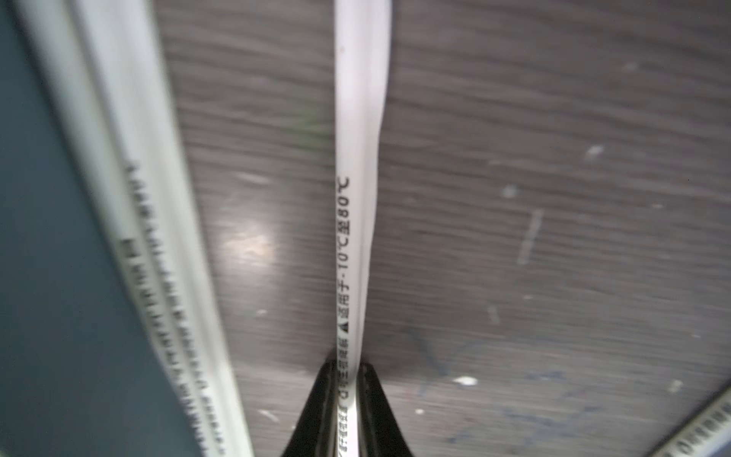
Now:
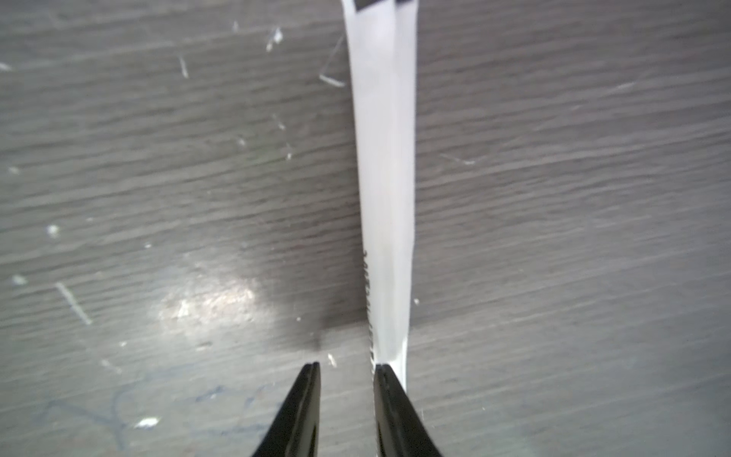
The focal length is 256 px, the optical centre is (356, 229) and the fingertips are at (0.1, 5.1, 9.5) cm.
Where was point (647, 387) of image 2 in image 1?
out of view
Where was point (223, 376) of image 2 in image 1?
[573, 364]
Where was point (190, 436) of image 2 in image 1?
[485, 407]
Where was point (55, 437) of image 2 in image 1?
[377, 361]
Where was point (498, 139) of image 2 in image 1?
out of view
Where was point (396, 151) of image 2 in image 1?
out of view
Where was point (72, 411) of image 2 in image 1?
[416, 343]
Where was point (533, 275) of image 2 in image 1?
out of view
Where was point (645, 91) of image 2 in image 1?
out of view
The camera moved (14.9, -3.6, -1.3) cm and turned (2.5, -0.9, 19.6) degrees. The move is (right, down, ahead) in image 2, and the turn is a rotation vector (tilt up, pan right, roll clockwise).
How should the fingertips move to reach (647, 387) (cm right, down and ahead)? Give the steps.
Match in image 1: out of view, so can't triangulate
Estimated depth ≈ 13.9 cm
Right of the camera ≈ 15.9 cm
Down from the camera ≈ 8.0 cm
From the fingertips = (right, down, depth) - fingertips = (15.9, 8.0, 13.9) - (0.1, 5.1, 9.5) = (15.8, 2.9, 4.4) cm
Would the fingertips close on that exact spot? no
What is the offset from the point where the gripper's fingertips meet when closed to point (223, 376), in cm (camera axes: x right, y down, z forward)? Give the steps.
Match in image 1: (573, 364)
Lens distortion: small
With the camera's turn undone = (573, 364) rotated by (-2.5, 0.9, -19.6) degrees = (620, 296)
Shift in x = 620 - 223 = 397 px
Pixels from centre = 620 - 356 = 264 px
Depth = (focal length · move right - pixels from centre · move ahead) / shift = (256 · 14.9 - 264 · (-1.3)) / 397 = (3814.4 - (-343.2)) / 397 = 4157.6 / 397 = 10.5 cm
Right of the camera ≈ -5.4 cm
Down from the camera ≈ 5.6 cm
From the fingertips = (right, down, depth) - fingertips = (-5.4, 5.6, 10.5) - (0.1, 5.1, 9.5) = (-5.5, 0.5, 1.0) cm
Would the fingertips close on that exact spot? no
